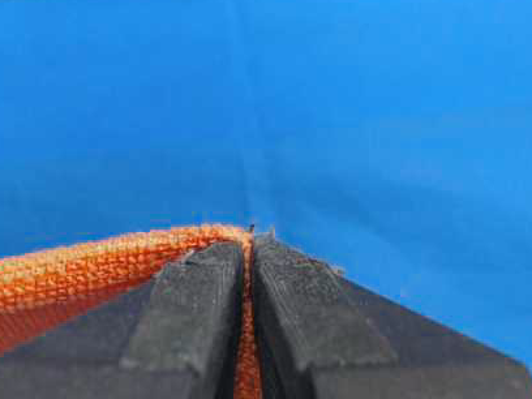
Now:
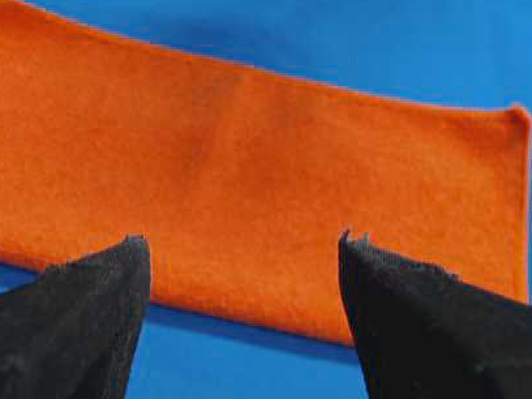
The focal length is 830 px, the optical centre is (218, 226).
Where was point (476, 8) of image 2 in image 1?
[241, 206]
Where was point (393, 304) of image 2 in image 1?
on the gripper
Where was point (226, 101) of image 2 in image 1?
out of view
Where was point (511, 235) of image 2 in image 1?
out of view
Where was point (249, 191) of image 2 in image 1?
out of view
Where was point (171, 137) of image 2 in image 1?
out of view
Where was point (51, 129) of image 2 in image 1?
out of view
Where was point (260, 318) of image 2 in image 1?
out of view
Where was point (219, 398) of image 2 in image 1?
out of view
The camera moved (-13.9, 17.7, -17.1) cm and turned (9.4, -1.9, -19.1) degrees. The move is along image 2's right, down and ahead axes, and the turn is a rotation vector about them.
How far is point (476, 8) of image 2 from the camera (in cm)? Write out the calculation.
Match in image 1: (241, 206)
Lens distortion: small
With the camera's turn undone = (241, 206) rotated by (-9.4, 1.9, 19.1) degrees = (251, 354)
Disparity in y = 354 - 8 = 346 px
Pixels from centre = 354 - 226 = 128 px
Depth = (focal length * move down - pixels from centre * move ahead) / disparity = (830 * 17.7 - 128 * (-17.1)) / 346 = (14691 - (-2188.8)) / 346 = 16879.8 / 346 = 48.8 cm
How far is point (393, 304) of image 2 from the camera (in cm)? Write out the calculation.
Match in image 1: it moves with the camera, so can't triangulate
Depth ≈ 11.7 cm
